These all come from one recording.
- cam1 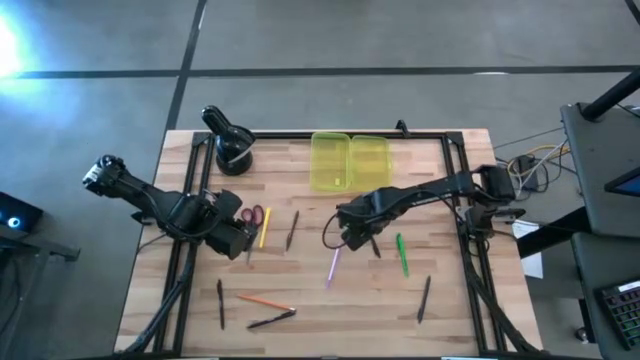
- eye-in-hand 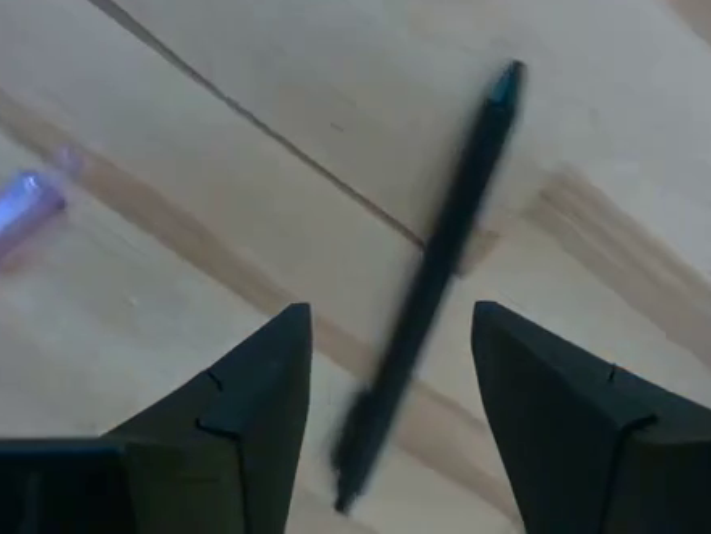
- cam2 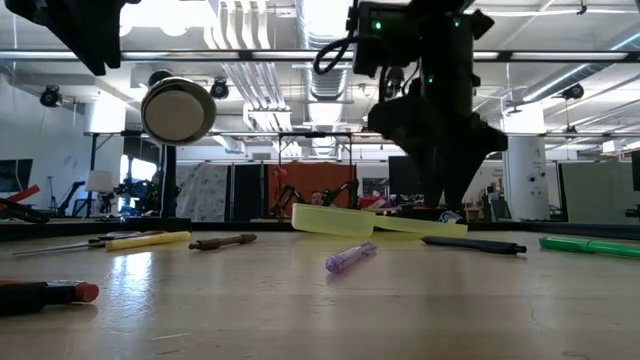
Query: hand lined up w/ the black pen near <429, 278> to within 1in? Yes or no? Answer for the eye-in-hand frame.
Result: Yes
